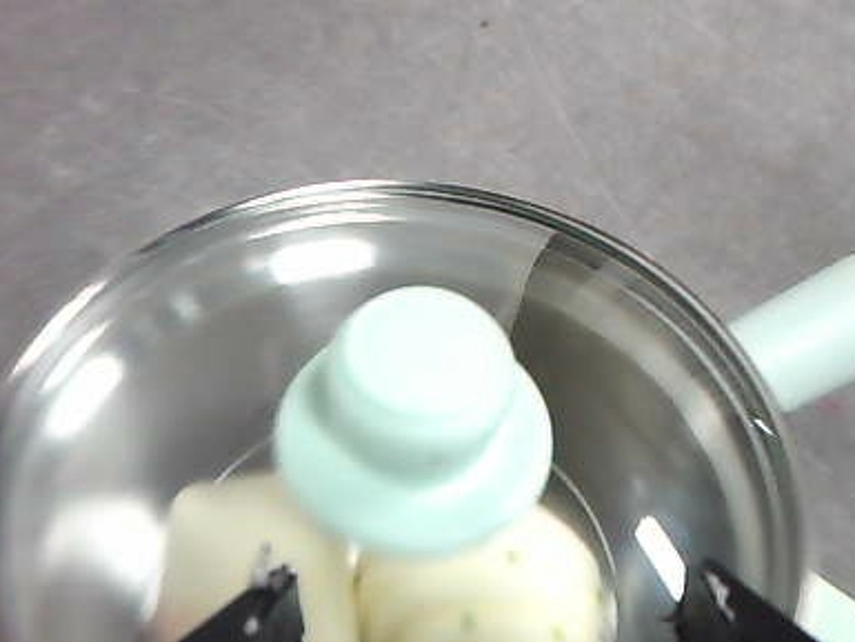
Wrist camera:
Question: relative position of the lid knob wrt fingertips in gripper coords
I need it in cm. A rough figure will do. Don't use digits.
Answer: one centimetre to the left, one centimetre up and four centimetres forward

